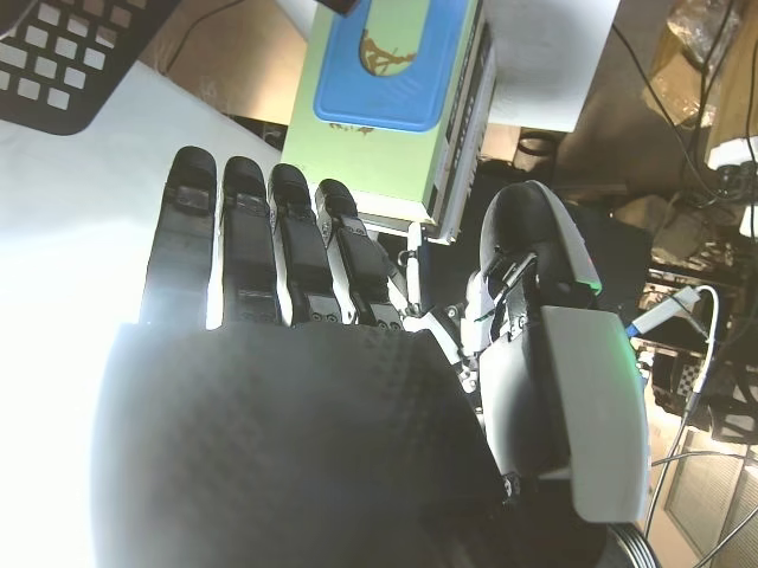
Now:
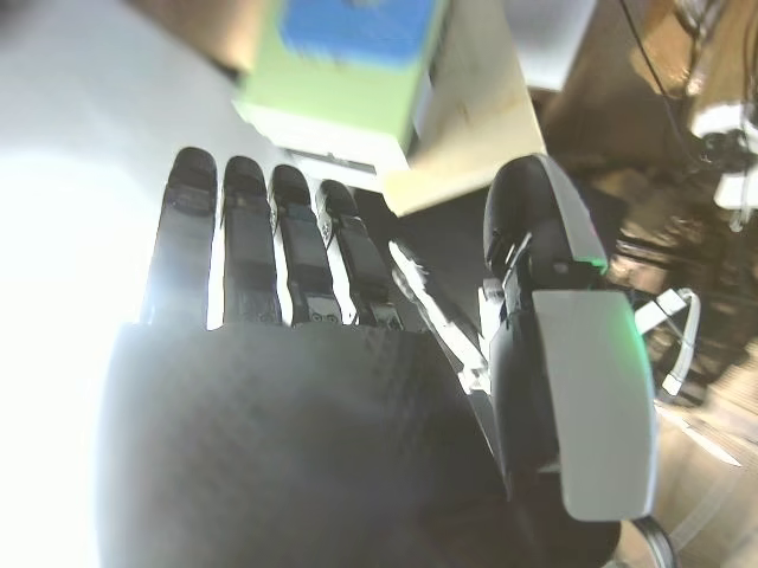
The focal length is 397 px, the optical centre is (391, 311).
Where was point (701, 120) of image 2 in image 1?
[714, 152]
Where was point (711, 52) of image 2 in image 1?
[720, 86]
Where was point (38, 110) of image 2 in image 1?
[107, 182]
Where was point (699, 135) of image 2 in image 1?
[713, 167]
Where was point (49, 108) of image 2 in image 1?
[116, 179]
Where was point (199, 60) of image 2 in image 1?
[241, 127]
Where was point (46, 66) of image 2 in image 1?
[115, 145]
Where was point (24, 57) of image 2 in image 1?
[97, 138]
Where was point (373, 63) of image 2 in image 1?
[396, 128]
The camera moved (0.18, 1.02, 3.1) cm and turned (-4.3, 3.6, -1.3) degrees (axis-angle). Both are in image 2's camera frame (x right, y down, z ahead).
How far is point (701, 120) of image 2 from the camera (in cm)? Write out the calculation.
In image 1: (714, 152)
Lens distortion: too large to triangulate
Estimated depth ≈ 69.6 cm
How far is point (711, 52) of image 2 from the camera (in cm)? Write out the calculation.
In image 1: (720, 86)
Lens distortion: too large to triangulate
Estimated depth ≈ 73.9 cm
